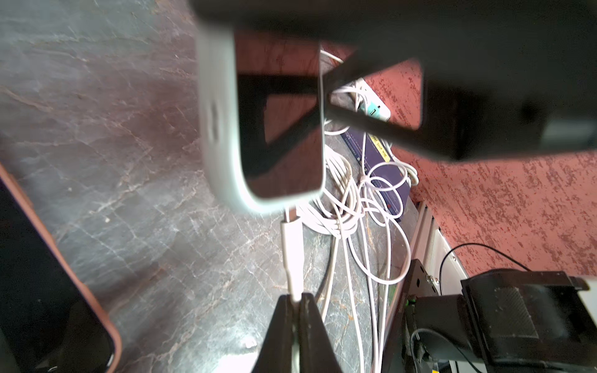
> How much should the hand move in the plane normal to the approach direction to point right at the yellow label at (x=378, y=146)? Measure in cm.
You'd move 16.6cm to the right and 3.9cm down.
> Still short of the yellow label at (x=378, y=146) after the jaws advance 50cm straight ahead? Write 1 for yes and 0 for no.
0
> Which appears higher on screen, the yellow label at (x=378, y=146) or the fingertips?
The yellow label at (x=378, y=146) is higher in the picture.
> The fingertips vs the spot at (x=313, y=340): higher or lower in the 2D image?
In the 2D image, the fingertips appear higher than the spot at (x=313, y=340).
